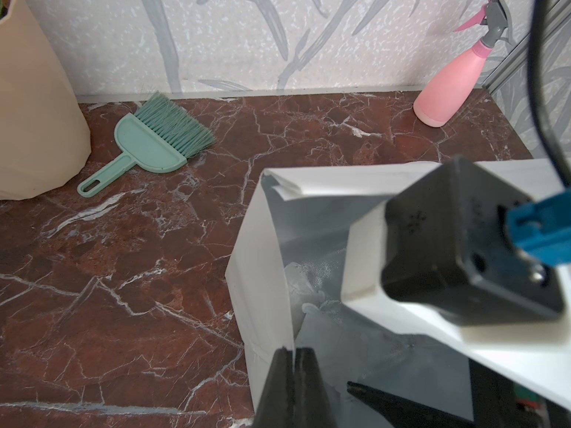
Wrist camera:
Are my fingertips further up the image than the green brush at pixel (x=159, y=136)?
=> No.
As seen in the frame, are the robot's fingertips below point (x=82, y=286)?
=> Yes.
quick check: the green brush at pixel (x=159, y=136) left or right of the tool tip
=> Left, judging by the image.
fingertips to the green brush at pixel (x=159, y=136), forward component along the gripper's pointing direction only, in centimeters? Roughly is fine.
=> Approx. 34 centimeters.
